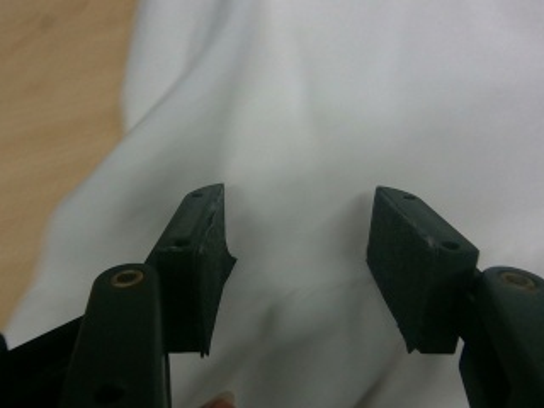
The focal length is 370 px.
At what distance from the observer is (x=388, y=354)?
0.316 ft

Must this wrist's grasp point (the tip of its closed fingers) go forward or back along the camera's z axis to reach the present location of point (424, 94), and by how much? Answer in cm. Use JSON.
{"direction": "forward", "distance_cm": 2.7}

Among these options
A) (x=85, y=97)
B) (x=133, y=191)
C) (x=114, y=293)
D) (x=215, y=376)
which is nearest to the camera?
(x=114, y=293)

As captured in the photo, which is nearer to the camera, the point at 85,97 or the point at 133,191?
the point at 133,191

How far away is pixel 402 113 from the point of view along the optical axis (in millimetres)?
133

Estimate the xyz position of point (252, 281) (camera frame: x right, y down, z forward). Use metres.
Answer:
(-0.006, 0.023, 0.109)

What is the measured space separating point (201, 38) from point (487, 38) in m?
0.121

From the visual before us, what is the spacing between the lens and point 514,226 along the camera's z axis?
0.362 ft

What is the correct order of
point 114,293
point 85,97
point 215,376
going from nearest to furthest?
point 114,293
point 215,376
point 85,97

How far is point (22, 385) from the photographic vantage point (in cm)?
6.0

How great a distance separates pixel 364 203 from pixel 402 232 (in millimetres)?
34

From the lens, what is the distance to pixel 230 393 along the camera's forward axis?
9.6 centimetres

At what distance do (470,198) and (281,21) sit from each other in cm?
10.7

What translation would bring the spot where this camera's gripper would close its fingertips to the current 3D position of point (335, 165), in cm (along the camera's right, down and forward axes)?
(1.4, -2.0, 1.1)

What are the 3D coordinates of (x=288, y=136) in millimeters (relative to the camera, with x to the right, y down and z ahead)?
(6, -24, 131)

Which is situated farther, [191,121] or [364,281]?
[191,121]

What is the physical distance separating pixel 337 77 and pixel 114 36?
109mm

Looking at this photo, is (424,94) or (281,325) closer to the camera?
(281,325)

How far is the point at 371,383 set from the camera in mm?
95

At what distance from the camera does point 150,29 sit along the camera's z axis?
6.79 inches

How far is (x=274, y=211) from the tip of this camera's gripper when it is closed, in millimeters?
10

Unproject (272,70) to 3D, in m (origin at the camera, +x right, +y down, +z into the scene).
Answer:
(0.000, -0.054, 0.148)

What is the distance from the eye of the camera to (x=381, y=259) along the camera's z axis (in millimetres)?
98

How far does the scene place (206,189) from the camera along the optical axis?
105mm

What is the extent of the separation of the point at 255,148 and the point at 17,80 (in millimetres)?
128

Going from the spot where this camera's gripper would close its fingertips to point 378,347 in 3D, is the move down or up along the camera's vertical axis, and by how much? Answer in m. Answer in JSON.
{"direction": "down", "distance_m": 0.030}

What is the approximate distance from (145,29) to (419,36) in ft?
0.406
